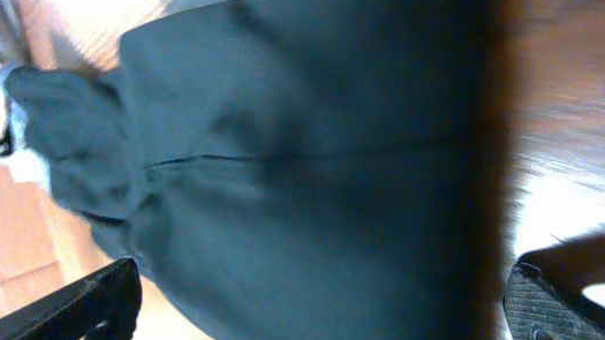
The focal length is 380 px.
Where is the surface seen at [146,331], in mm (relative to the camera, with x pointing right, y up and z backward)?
(-173, -180, -434)

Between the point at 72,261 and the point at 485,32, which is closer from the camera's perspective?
the point at 485,32

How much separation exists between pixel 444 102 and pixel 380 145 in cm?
2.0

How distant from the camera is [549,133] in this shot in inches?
3.05

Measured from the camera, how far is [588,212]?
7.6cm

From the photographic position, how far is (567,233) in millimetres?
80

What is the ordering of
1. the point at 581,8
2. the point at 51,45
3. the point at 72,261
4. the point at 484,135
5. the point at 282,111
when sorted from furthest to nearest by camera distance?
the point at 72,261, the point at 51,45, the point at 282,111, the point at 484,135, the point at 581,8

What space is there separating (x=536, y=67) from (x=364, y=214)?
55 millimetres

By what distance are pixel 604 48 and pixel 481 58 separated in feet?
0.078

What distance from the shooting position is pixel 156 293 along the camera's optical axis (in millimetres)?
361

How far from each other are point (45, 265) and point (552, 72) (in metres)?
1.196

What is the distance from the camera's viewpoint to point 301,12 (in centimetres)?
10.8

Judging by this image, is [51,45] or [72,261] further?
[72,261]

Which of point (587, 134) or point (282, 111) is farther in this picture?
point (282, 111)

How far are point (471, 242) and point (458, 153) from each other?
24mm

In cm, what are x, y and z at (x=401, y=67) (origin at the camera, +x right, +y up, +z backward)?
(2.5, 2.6, -9.2)

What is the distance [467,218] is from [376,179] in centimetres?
2.6

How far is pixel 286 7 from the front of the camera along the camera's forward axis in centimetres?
11.1

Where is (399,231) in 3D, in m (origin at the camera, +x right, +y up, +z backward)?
(0.026, -0.016, -0.100)

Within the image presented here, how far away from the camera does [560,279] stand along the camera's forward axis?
0.275 ft

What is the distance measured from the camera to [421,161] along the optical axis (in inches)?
3.74

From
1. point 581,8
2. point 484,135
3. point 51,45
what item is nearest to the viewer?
point 581,8

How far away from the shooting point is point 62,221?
0.740 metres
